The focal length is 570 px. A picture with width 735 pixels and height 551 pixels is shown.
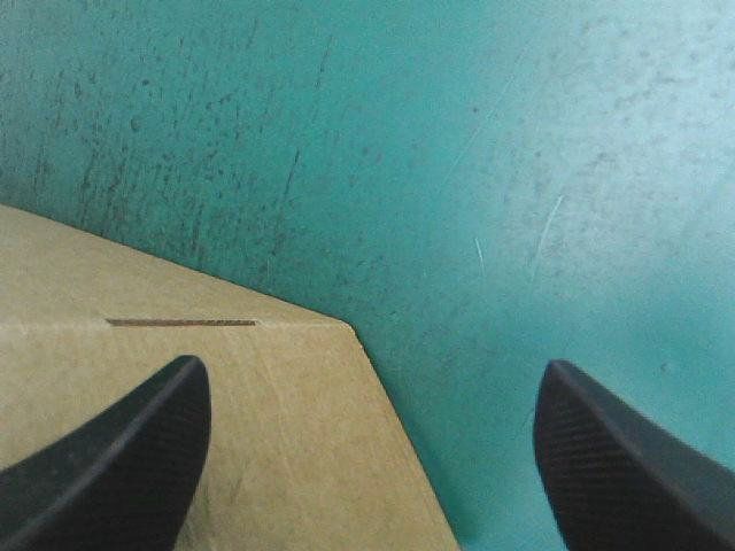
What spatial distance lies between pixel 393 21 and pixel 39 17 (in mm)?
263

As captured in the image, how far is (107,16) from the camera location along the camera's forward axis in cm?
33.8

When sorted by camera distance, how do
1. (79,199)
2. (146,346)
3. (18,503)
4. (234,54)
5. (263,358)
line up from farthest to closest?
1. (79,199)
2. (234,54)
3. (263,358)
4. (146,346)
5. (18,503)

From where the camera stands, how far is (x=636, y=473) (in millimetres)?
82

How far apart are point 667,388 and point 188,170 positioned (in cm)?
24.3

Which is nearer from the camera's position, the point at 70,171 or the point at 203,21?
the point at 203,21

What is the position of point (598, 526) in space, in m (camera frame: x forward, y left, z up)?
(0.093, -0.038, -0.045)

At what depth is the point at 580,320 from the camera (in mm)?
206

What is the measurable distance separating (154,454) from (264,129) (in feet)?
0.680

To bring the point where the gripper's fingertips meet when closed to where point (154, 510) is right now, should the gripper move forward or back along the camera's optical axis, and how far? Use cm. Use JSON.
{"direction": "back", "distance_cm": 2.7}

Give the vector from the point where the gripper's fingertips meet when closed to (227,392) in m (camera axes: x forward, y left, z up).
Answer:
(0.041, 0.041, -0.009)

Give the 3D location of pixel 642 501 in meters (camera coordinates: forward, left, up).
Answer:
(0.080, -0.038, -0.035)

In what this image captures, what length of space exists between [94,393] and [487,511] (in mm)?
158

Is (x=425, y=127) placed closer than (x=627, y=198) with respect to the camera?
No

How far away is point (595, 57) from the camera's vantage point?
8.01 inches

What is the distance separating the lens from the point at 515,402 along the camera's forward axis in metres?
0.217

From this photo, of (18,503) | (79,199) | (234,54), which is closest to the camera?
(18,503)

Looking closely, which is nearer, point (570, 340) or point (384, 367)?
point (570, 340)

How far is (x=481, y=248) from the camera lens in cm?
22.4

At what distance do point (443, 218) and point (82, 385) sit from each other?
147 millimetres

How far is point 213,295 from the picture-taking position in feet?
0.767

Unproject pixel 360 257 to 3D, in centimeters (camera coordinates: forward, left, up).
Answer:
(25.2, 0.3, -0.4)

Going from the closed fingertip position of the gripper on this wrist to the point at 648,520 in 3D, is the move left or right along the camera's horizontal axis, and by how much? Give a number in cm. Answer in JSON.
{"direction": "right", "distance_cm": 3.7}

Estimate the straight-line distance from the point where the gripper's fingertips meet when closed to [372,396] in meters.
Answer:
0.110

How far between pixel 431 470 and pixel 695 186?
14.6 centimetres

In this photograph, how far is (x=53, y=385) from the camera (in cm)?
12.4

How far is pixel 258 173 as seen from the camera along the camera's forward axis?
28.1 centimetres
